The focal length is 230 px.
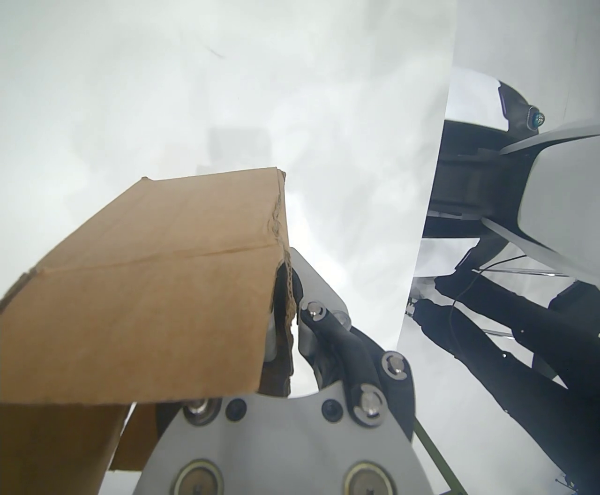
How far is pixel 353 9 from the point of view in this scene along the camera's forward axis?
235mm

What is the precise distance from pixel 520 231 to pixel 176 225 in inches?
23.89

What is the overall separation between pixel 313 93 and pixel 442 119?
0.191 meters

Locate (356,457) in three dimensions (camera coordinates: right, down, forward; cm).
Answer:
(1.6, 4.7, 4.8)

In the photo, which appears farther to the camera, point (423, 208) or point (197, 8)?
point (423, 208)

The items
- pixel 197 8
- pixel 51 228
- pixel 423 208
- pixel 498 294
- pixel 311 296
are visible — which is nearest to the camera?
pixel 311 296

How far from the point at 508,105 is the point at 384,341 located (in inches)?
28.83

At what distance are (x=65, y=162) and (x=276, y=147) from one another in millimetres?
229

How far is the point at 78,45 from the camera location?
0.193 m

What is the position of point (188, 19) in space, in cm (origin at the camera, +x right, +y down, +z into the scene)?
(-9.9, -23.4, 20.7)

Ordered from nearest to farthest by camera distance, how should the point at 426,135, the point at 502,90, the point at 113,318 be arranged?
the point at 113,318
the point at 426,135
the point at 502,90

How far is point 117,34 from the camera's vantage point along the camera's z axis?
19.8cm

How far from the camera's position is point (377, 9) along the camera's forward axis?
239mm

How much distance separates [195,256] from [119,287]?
23 millimetres

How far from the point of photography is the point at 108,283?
0.064 m

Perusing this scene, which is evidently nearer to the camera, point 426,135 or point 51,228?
point 51,228

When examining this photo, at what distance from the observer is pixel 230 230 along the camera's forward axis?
0.080 meters

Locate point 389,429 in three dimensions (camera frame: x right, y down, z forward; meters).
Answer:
(0.025, 0.044, 0.053)

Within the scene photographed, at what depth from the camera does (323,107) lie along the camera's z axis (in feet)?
0.860

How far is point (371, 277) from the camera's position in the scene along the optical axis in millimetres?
355

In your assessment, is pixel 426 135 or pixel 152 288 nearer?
pixel 152 288

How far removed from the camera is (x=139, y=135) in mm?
231

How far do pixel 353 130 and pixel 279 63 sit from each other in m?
0.113
